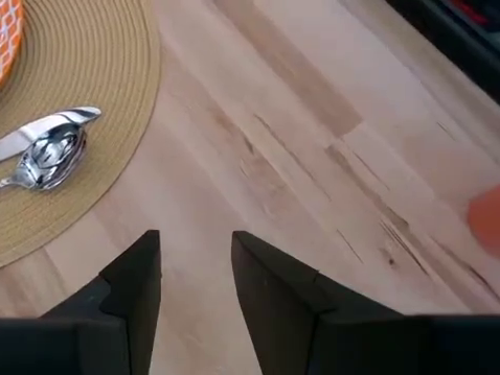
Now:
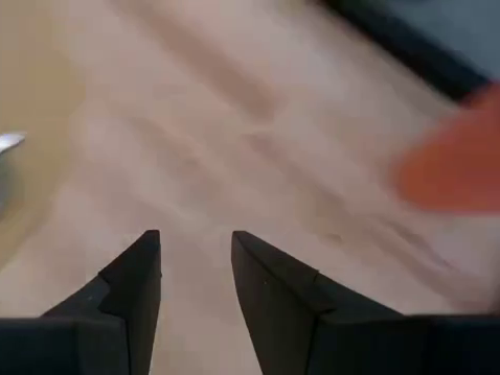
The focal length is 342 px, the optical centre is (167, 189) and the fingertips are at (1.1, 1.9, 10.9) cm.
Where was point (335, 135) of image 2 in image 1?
[413, 161]
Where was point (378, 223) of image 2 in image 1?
[438, 251]
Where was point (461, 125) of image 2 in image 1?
out of view
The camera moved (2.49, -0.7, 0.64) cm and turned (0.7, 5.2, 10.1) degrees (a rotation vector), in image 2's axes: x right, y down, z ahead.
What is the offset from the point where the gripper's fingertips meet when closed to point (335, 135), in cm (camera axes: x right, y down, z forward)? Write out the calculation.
In image 1: (413, 161)
Lens distortion: small
With the camera's turn undone = (413, 161) rotated by (-0.7, -5.2, -10.1) degrees = (361, 129)
Parallax in x = 361 - 335 = 26 px
Pixels from centre = 361 - 167 = 194 px
Depth = (focal length * move right - pixels from centre * move ahead) / parallax = (342 * 2.49 - 194 * 0.64) / 26 = (851.58 - 124.16) / 26 = 727.42 / 26 = 28.0 cm
Right of the camera = (x - centre x) * depth / focal length = (335 - 167) * 28.0 / 342 = 13.8 cm
Down from the camera = (y - centre y) * depth / focal length = (135 - 189) * 28.0 / 342 = -4.4 cm
From the fingertips = (right, down, depth) - fingertips = (13.8, -4.4, 28.0) - (1.1, 1.9, 10.9) = (12.7, -6.3, 17.1) cm
Between the fingers? no
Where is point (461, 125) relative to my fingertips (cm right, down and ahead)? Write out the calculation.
In image 1: out of view, so can't triangulate
Estimated depth ≈ 18.1 cm
Right of the camera ≈ 15.8 cm
Down from the camera ≈ -3.4 cm
From the fingertips = (right, down, depth) - fingertips = (15.8, -3.4, 18.1) - (1.1, 1.9, 10.9) = (14.7, -5.3, 7.2) cm
Between the fingers? no
